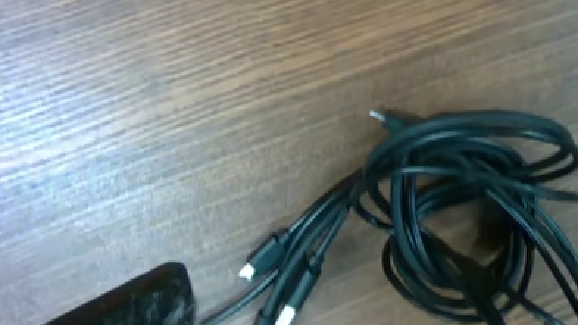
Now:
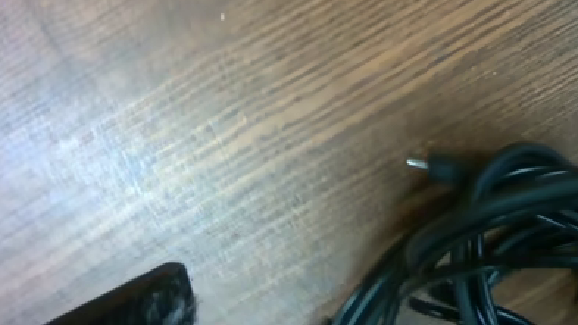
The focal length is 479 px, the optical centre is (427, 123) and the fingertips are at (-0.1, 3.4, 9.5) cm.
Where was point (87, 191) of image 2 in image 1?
[110, 94]
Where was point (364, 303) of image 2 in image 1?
[317, 212]
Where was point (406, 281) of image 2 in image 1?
[357, 184]
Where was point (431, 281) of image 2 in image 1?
[377, 183]
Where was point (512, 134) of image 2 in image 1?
[449, 111]
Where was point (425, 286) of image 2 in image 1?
[372, 188]
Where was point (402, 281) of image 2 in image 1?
[353, 186]
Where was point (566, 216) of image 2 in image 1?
[474, 161]
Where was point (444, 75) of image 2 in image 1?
[407, 59]
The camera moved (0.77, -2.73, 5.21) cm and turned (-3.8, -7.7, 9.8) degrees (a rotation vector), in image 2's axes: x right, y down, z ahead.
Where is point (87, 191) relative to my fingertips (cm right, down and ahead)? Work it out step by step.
Match in image 1: (110, 94)
Lens distortion: small
Corrected for the turn = (110, 94) rotated by (3.8, 7.7, -9.8) degrees = (192, 111)
Disparity in x = 192 - 87 = 105 px
Pixels from centre = 192 - 427 = -235 px
Depth = (focal length * move right - pixels from centre * move ahead) / disparity = (479 * 0.77 - (-235) * 5.21) / 105 = (368.83 - (-1224.35)) / 105 = 1593.18 / 105 = 15.2 cm
Right of the camera ≈ -11.0 cm
Down from the camera ≈ 2.2 cm
From the fingertips = (right, down, depth) - fingertips = (-11.0, 2.2, 15.2) - (-0.1, 3.4, 9.5) = (-10.9, -1.2, 5.7) cm
Between the fingers? no
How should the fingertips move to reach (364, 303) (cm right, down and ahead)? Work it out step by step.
Match in image 1: (317, 212)
Lens distortion: small
Corrected for the turn = (317, 212) rotated by (3.8, 7.7, -9.8) degrees = (397, 190)
Disparity in y = 190 - 303 = -113 px
Pixels from centre = 190 - 123 = 67 px
Depth = (focal length * move down - pixels from centre * move ahead) / disparity = (479 * (-2.73) - 67 * 5.21) / (-113) = (-1307.67 - 349.07) / (-113) = -1656.74 / (-113) = 14.7 cm
Right of the camera = (x - centre x) * depth / focal length = (364 - 427) * 14.7 / 479 = -1.9 cm
Down from the camera = (y - centre y) * depth / focal length = (303 - 123) * 14.7 / 479 = 5.5 cm
From the fingertips = (right, down, depth) - fingertips = (-1.9, 5.5, 14.7) - (-0.1, 3.4, 9.5) = (-1.8, 2.1, 5.2) cm
Between the fingers? no
